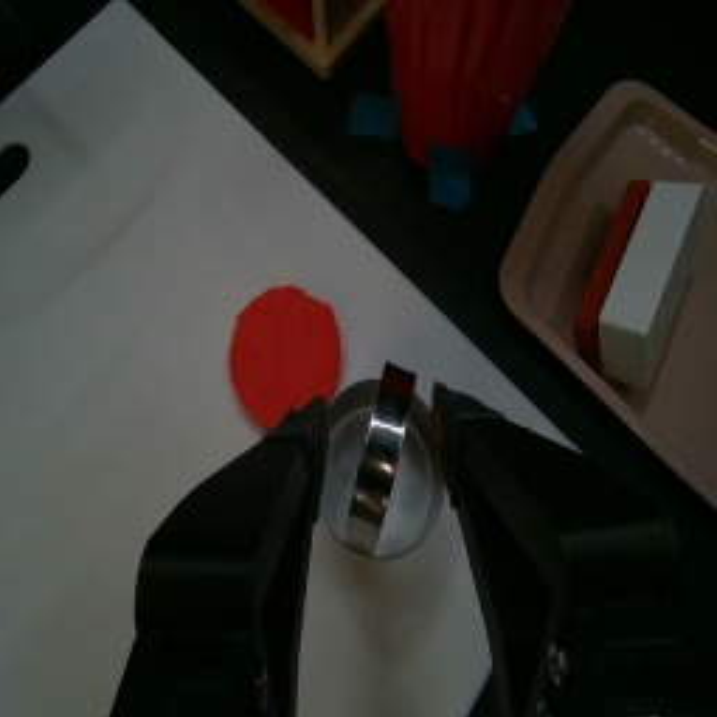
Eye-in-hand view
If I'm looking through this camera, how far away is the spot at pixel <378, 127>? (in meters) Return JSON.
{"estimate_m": 0.238}
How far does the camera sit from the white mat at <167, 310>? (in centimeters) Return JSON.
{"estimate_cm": 21.1}
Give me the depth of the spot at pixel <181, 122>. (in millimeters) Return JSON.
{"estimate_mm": 242}
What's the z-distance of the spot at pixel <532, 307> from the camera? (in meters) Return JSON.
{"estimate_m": 0.212}
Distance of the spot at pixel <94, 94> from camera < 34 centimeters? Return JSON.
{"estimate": true}
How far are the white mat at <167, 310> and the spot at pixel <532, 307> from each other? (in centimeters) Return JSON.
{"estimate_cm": 17.6}
